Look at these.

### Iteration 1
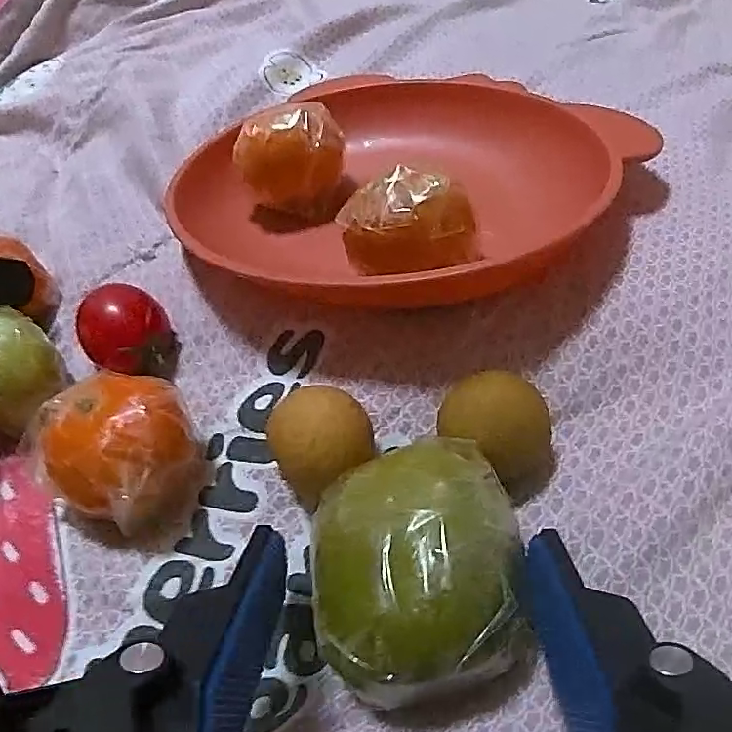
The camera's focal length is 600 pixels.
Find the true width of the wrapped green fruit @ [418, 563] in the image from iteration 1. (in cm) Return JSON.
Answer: {"result_cm": 3.9}

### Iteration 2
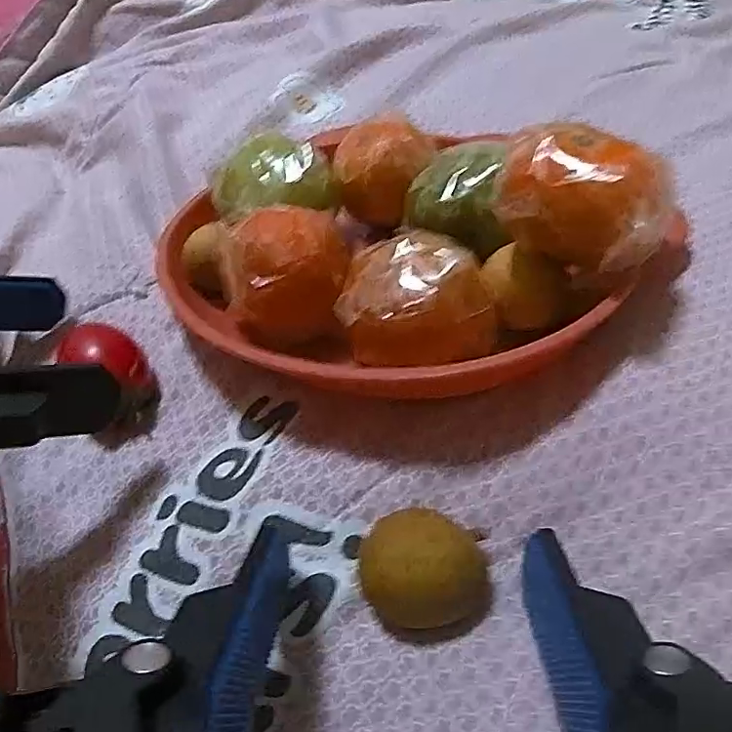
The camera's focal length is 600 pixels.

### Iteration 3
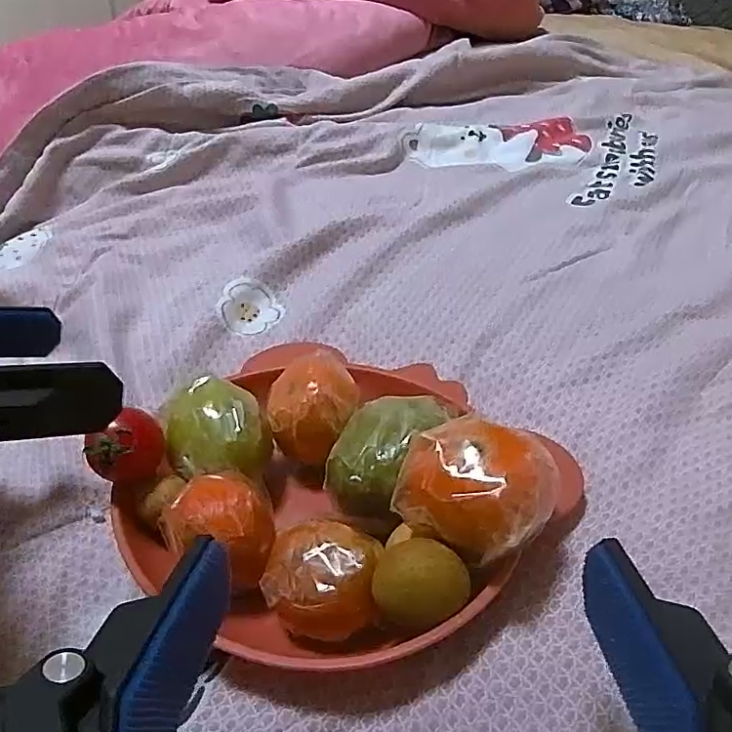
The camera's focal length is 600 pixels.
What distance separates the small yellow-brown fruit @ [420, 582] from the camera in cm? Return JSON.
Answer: {"result_cm": 15.5}
